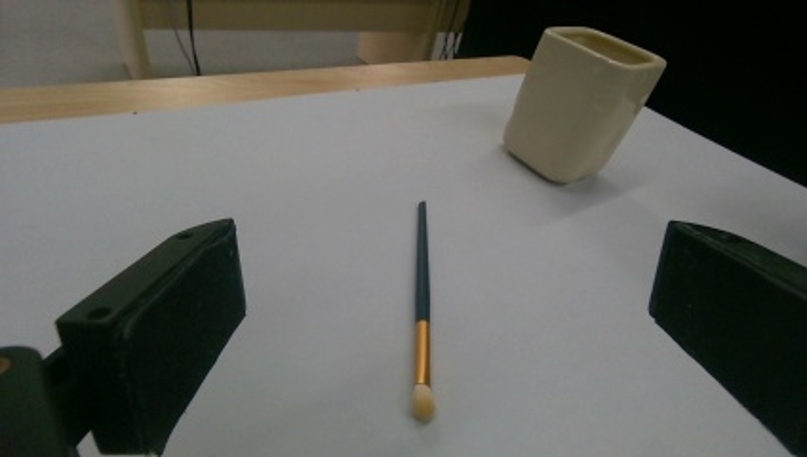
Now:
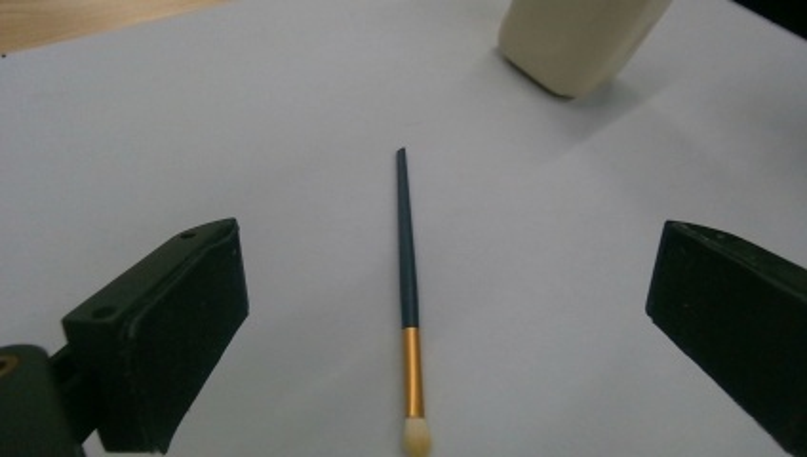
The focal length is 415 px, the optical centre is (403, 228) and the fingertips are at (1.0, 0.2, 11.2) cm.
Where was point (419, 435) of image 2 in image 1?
[425, 396]
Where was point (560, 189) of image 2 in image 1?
[553, 245]
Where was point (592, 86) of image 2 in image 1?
[579, 174]
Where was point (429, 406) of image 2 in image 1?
[435, 384]
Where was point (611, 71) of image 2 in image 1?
[594, 165]
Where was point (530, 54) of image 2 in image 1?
[528, 146]
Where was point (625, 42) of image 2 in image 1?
[601, 140]
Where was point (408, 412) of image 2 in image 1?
[417, 381]
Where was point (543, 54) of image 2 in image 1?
[538, 147]
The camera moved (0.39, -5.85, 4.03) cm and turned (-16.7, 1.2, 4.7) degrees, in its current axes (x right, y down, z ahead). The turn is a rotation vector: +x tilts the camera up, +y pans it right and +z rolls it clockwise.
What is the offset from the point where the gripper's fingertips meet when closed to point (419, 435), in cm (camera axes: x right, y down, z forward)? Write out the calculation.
In image 1: (425, 396)
Lens distortion: small
Without the rotation = (425, 396) rotated by (16.7, -1.2, -4.7) degrees = (423, 265)
Shift in y = 265 - 435 = -170 px
Pixels from centre = 265 - 228 = 37 px
Depth = (focal length · move down - pixels from centre · move ahead) / shift = (415 · (-5.85) - 37 · 4.03) / (-170) = (-2427.75 - 149.11) / (-170) = -2576.86 / (-170) = 15.2 cm
Right of the camera = (x - centre x) · depth / focal length = (419 - 403) · 15.2 / 415 = 0.6 cm
Down from the camera = (y - centre y) · depth / focal length = (435 - 228) · 15.2 / 415 = 7.6 cm
Offset = (right, down, depth) - fingertips = (0.6, 7.6, 15.2) - (1.0, 0.2, 11.2) = (-0.4, 7.4, 4.0) cm
Between the fingers? no
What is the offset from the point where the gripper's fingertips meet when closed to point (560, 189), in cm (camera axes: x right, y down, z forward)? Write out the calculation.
In image 1: (553, 245)
Lens distortion: small
Without the rotation = (553, 245) rotated by (16.7, -1.2, -4.7) degrees = (544, 110)
Shift in y = 110 - 189 = -79 px
Pixels from centre = 110 - 228 = -118 px
Depth = (focal length · move down - pixels from centre · move ahead) / shift = (415 · (-5.85) - (-118) · 4.03) / (-79) = (-2427.75 - (-475.54)) / (-79) = -1952.21 / (-79) = 24.7 cm
Right of the camera = (x - centre x) · depth / focal length = (560 - 403) · 24.7 / 415 = 9.3 cm
Down from the camera = (y - centre y) · depth / focal length = (189 - 228) · 24.7 / 415 = -2.3 cm
Offset = (right, down, depth) - fingertips = (9.3, -2.3, 24.7) - (1.0, 0.2, 11.2) = (8.3, -2.5, 13.5) cm
Between the fingers? no
